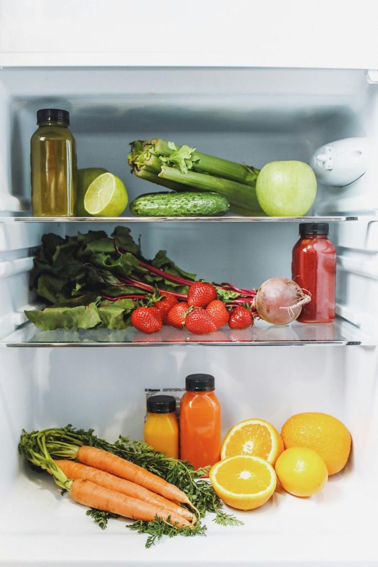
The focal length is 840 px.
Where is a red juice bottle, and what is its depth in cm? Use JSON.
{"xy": [315, 272], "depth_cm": 118.8}
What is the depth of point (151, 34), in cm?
107.9
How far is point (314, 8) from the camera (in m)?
1.08
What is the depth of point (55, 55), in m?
1.07
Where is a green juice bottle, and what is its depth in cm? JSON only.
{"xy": [53, 165], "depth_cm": 114.5}
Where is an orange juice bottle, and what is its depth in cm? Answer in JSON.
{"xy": [200, 421], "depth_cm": 120.9}
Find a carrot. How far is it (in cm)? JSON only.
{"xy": [120, 486], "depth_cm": 115.6}
